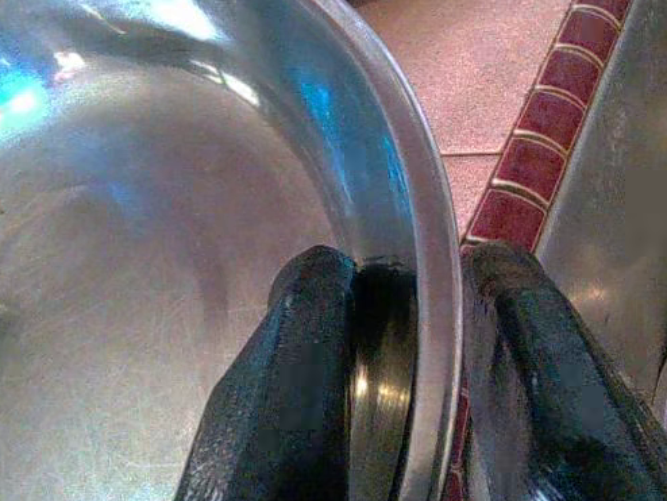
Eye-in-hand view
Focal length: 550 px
- Depth of the surface at (588, 23) from the viewer?
- 17.9 centimeters
- Depth of the surface at (118, 41) from the viewer?
- 15.1 centimeters
- Depth of the surface at (500, 255) from the viewer?
- 8.7 centimeters
- Depth of the surface at (184, 292) from the viewer?
- 12.7 centimeters
- Depth of the surface at (3, 188) from the viewer?
- 15.9 centimeters
- Depth of the surface at (323, 24) from the viewer?
- 10.1 centimeters
- The surface at (184, 292) is how far from the surface at (254, 372)?
- 6.5 centimeters
- How far away does the surface at (254, 372) sit from the point where this was shot?
- 6.7 centimeters
